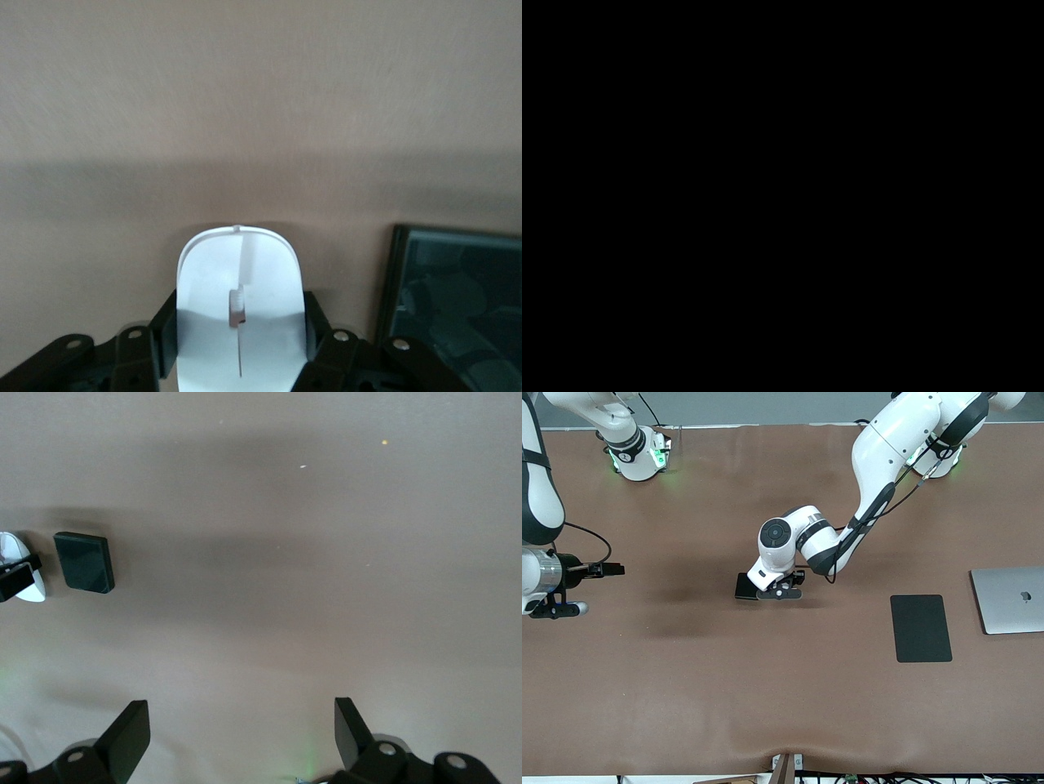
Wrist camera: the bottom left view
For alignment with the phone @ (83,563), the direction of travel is left.
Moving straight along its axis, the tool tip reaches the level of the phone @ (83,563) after 290 millimetres.
